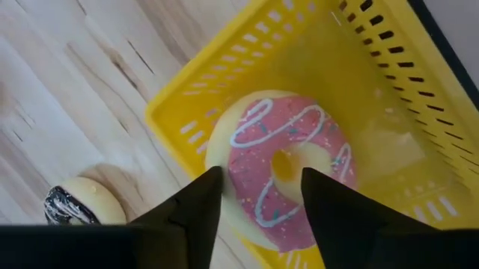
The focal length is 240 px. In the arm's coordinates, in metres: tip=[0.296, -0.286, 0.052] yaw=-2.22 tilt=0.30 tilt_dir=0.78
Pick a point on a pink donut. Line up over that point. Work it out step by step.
Pink donut: pixel (288, 168)
Going straight down, the gripper lands at: (263, 177)
Error right in the image ~ 0.011 m
Error up in the image ~ 0.006 m
Image right, in the arm's axes = (cos(yaw), sin(yaw)) = (cos(-2.22), sin(-2.22)) = (-0.605, -0.797)
Image up, in the arm's axes = (-sin(yaw), cos(yaw)) = (0.797, -0.605)
Move = error right * image right + error up * image up = 0.011 * (-0.605, -0.797) + 0.006 * (0.797, -0.605) = (-0.002, -0.012) m
New position = tip + move = (0.296, -0.286) + (-0.002, -0.012) = (0.294, -0.298) m
Distance to move = sqrt((-0.002)**2 + (-0.012)**2) = 0.012 m
Lined up before the move (within 0.02 m)? 0.012 < 0.02, so yes
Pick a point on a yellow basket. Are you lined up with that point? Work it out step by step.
Yellow basket: pixel (389, 82)
Going straight down, the gripper lands at: (263, 177)
Error right in the image ~ 0.057 m
Error up in the image ~ 0.039 m
Image right, in the arm's axes = (cos(yaw), sin(yaw)) = (cos(-2.22), sin(-2.22)) = (-0.605, -0.797)
Image up, in the arm's axes = (-sin(yaw), cos(yaw)) = (0.797, -0.605)
Move = error right * image right + error up * image up = 0.057 * (-0.605, -0.797) + 0.039 * (0.797, -0.605) = (-0.003, -0.069) m
New position = tip + move = (0.296, -0.286) + (-0.003, -0.069) = (0.293, -0.355) m
Distance to move = sqrt((-0.003)**2 + (-0.069)**2) = 0.069 m
Lined up (within 0.02 m)? 0.069 >= 0.02, so no
